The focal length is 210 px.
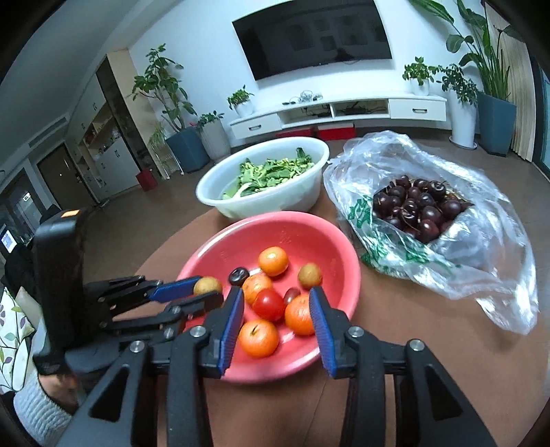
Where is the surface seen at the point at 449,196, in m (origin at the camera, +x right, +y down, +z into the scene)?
(0.247, -0.060, 0.221)

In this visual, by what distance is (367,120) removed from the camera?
154.5cm

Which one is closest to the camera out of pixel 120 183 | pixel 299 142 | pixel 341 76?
pixel 299 142

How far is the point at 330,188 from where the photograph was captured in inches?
10.11

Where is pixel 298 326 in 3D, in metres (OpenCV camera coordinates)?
(0.020, 0.080, 0.178)

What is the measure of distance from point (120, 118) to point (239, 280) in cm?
341.2

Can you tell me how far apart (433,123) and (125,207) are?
3.967 metres

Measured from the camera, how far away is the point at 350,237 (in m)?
0.242

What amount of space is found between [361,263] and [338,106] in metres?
1.899

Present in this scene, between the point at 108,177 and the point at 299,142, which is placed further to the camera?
the point at 108,177

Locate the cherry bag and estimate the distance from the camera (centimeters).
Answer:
[426,213], 20.2 centimeters

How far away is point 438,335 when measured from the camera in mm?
142

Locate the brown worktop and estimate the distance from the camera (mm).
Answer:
(413,327), 161 mm

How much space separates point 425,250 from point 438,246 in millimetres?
19

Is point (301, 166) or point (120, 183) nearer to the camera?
point (301, 166)

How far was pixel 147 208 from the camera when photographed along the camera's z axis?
2071 millimetres

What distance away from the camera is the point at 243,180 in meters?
0.368

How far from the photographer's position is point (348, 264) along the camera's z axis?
0.175 m

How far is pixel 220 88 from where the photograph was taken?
5.874ft
